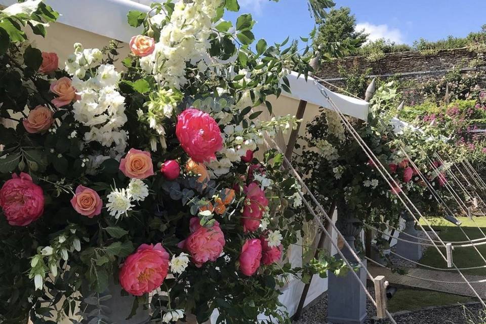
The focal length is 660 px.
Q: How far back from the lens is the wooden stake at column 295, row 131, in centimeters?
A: The depth is 439.3 centimeters.
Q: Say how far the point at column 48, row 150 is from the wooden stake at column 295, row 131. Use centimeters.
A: roughly 209.9 centimeters
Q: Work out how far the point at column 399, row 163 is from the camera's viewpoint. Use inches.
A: Close to 198.3 inches.
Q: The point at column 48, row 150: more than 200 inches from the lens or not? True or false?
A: False.
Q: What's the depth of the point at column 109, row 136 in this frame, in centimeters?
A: Estimated at 265.1 centimeters.
